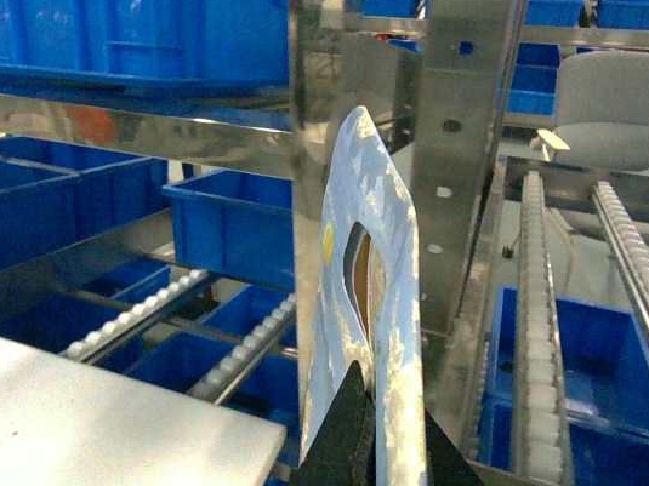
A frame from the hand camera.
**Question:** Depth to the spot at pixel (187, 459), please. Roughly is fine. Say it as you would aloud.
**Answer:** forty-seven centimetres

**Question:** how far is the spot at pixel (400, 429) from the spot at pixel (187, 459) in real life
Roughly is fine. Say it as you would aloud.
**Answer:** forty-seven centimetres

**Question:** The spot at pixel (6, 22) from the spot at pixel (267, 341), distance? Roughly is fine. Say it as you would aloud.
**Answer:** sixty-five centimetres

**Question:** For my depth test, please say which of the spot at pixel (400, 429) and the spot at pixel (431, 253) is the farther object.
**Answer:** the spot at pixel (431, 253)

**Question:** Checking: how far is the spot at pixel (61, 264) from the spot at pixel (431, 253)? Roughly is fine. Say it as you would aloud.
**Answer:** seventy-seven centimetres

